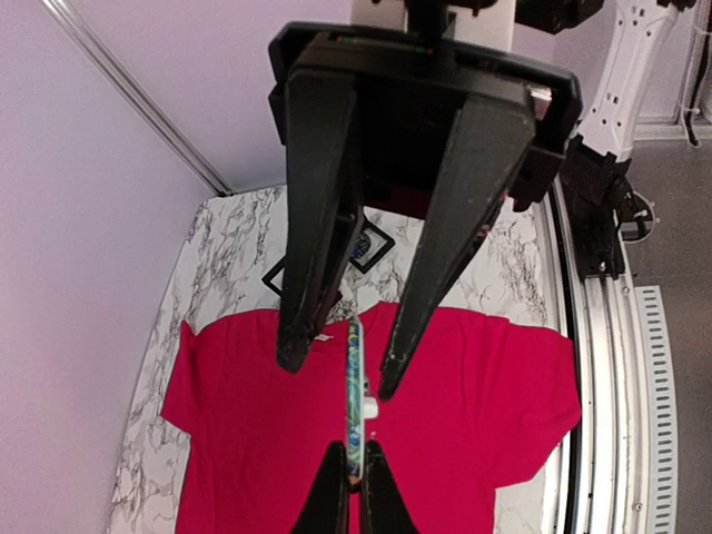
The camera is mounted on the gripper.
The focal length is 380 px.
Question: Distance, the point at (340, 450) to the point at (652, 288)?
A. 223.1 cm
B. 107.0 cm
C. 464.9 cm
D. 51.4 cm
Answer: D

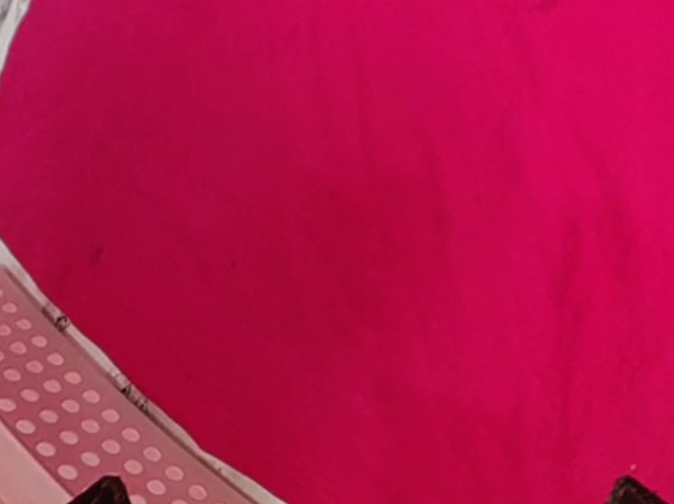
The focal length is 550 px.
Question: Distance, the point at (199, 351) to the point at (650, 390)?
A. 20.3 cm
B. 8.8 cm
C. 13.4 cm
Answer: A

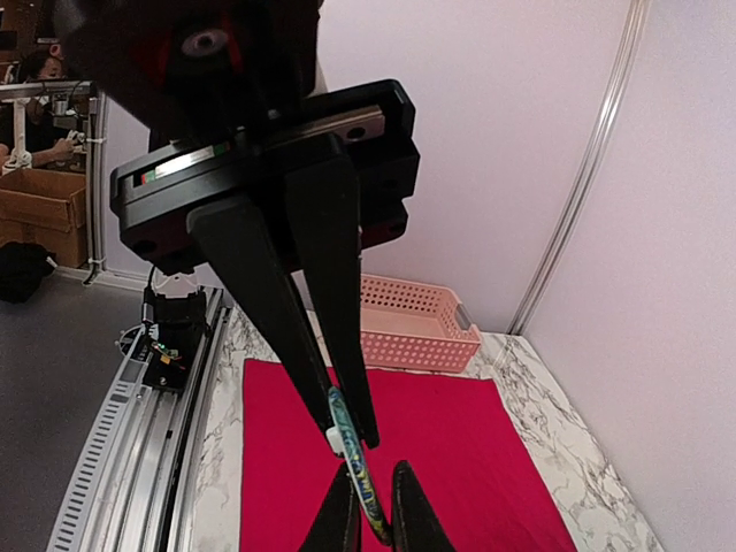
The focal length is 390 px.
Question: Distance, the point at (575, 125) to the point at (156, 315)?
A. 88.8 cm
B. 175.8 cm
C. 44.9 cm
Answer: A

